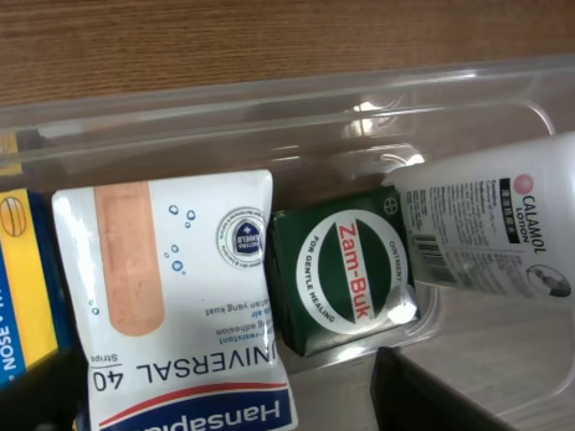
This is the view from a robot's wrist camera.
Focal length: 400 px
Question: If this photo were printed on clear film and viewed from the back, would the boxy white pack at (160, 237) be on the right or left of the bottle at (514, 209)?
Answer: right

Question: In this photo, which edge of the boxy white pack at (160, 237) faces toward the bottle at (514, 209): right or left?
Answer: right

